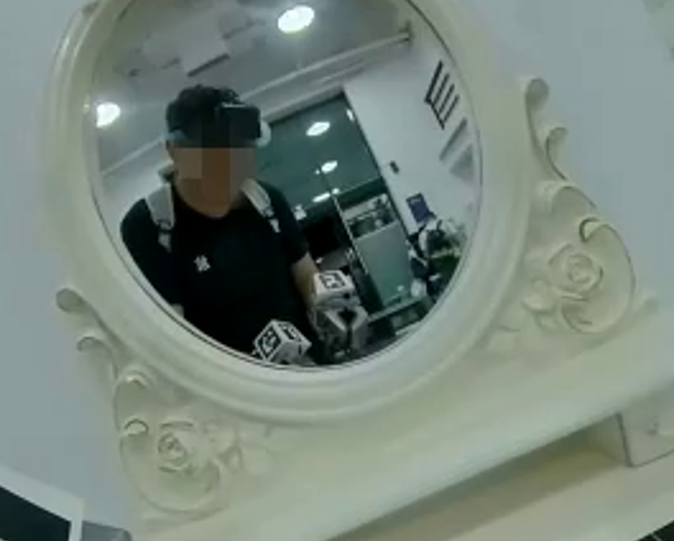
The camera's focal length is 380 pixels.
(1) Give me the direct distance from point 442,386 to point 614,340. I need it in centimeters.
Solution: 22.3 cm
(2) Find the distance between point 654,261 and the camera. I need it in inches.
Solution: 17.1 in
